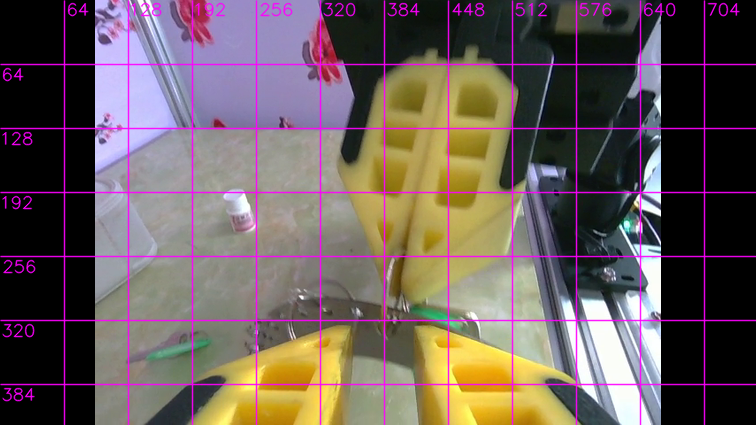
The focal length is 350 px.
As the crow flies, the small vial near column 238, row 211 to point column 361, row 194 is 36.6 cm.
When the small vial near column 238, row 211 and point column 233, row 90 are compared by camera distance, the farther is point column 233, row 90.
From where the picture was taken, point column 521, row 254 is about 37.6 cm away.
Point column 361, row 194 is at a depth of 9.5 cm.
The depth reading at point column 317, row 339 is 8.1 cm.
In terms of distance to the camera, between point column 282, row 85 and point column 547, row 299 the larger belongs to point column 282, row 85.
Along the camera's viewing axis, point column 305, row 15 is 63.7 cm out.
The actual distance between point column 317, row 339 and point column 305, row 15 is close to 69.1 cm.
